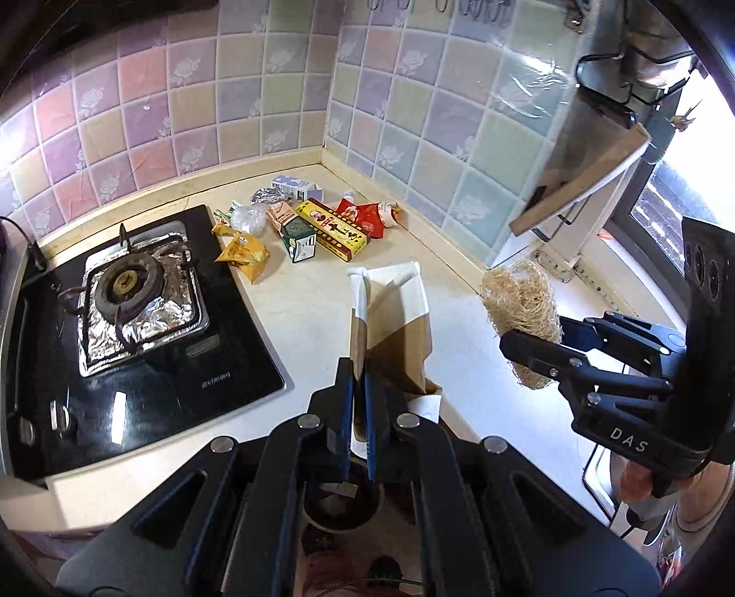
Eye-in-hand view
Guess how far the red packet at (363, 218) is from the lens. Give it in meters. Leave out the unit.
0.506
Guess how far the surface at (215, 231) is from the lens. Give it in meters. Leave out the unit.
0.442
Guess how far the yellow cracker bag at (243, 250) is from the lens. Give it in meters. Leave out the unit.
0.407
Guess how far the green carton at (298, 236) is from the lens. Give it in meters. Leave out the unit.
0.411
